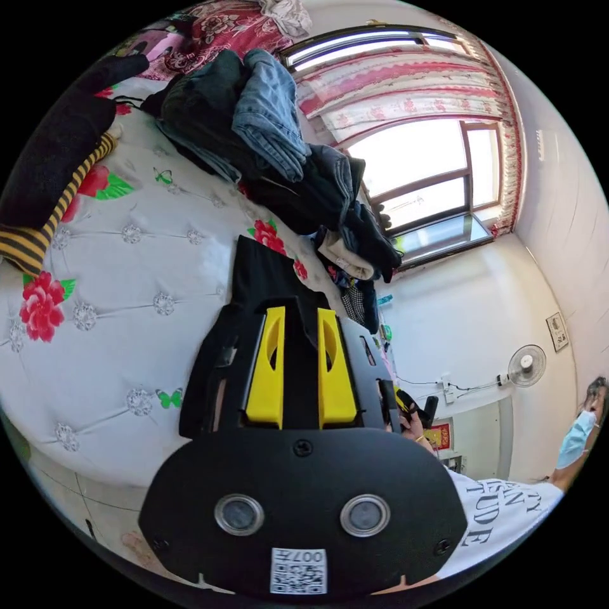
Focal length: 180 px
Relative to the camera, the spot at <408, 349> is deeper than the spot at <282, 228> by 1.6m.
Relative to the camera, the spot at <408, 273> is deeper than the spot at <429, 385> by 0.7m.
Relative to the camera, the spot at <402, 278> is deeper than the spot at <313, 286> by 1.9m.
